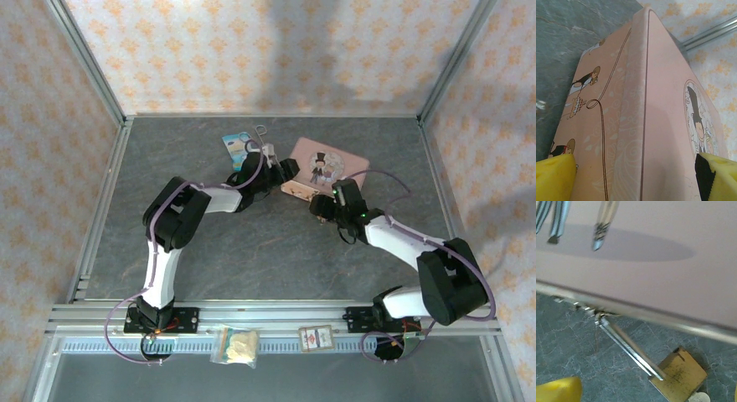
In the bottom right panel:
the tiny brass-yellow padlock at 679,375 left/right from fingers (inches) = 0.5 right
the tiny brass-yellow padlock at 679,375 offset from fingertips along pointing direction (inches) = 1.3
